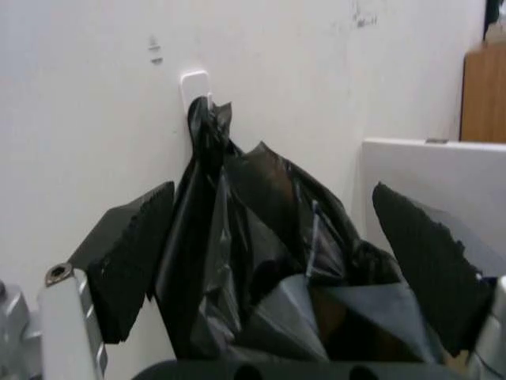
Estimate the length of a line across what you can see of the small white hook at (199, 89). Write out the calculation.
Physical size: about 5.0 cm
Opposite edges: (181, 93), (211, 87)
Size in pixels = sqrt((211 - 181)^2 + (93 - 87)^2) = 31 px
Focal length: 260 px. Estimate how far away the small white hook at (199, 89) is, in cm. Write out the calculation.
Distance = focal length * physical size / size in pixels = 260 * 5.0 / 31 = 41.9 cm
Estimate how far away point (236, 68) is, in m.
0.451
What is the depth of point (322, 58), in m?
0.598
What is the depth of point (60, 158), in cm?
30.2
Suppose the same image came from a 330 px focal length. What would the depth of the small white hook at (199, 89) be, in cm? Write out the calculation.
Distance = focal length * physical size / size in pixels = 330 * 5.0 / 31 = 53.2 cm
